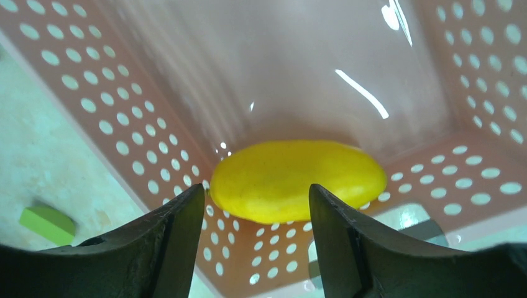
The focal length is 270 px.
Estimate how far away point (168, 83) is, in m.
0.213
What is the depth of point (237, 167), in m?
0.186
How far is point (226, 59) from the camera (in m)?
0.201
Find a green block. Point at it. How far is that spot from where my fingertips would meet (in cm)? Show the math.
Where the fingertips would meet: at (256, 188), depth ≈ 14.9 cm
Green block: at (43, 220), depth ≈ 26.6 cm
Forward = object depth - fingertip depth = 26.6 - 14.9 = 11.7 cm
Right of the fingertips ≈ -21.7 cm
Down from the fingertips ≈ 4.9 cm
Total distance = √(forward² + right² + down²) = √(11.7² + (-21.7)² + 4.9²) = 25.1 cm
